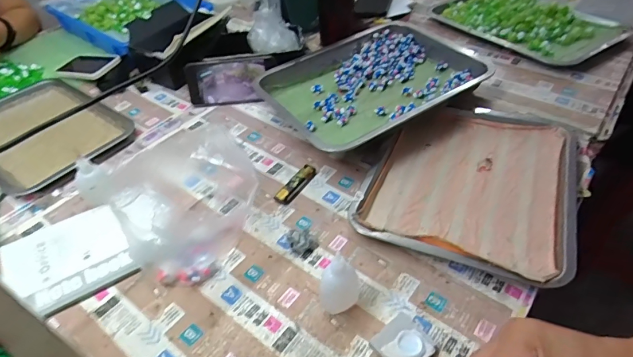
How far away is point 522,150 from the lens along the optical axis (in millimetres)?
586

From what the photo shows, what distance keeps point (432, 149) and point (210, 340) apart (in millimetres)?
407

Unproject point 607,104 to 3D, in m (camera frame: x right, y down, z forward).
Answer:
(0.446, -0.114, 0.616)

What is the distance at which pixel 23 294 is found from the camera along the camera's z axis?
0.461 meters

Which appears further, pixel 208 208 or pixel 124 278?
pixel 208 208

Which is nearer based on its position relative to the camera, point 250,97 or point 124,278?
point 124,278

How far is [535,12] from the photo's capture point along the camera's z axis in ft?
2.471

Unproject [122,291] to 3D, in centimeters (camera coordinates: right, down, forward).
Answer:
(-22.7, 13.3, 46.9)

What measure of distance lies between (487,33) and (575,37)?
161 millimetres

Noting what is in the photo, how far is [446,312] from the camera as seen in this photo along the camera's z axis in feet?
1.412

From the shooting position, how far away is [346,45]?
734 millimetres

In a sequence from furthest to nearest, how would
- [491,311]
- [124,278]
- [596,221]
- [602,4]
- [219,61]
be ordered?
[596,221] > [602,4] > [219,61] > [124,278] > [491,311]

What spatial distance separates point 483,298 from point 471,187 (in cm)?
17.1

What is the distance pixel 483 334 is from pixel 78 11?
1031 millimetres

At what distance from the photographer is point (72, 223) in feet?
1.779

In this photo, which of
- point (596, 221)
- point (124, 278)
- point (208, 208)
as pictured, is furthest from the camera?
point (596, 221)

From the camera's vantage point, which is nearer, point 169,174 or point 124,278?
point 124,278

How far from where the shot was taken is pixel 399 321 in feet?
1.382

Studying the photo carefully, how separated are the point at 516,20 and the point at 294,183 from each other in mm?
532

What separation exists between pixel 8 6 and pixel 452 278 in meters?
1.091

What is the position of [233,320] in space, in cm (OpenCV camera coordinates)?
(-9.1, 15.6, 43.9)

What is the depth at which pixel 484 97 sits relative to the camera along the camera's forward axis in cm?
64.6

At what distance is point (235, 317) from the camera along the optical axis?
44.2cm
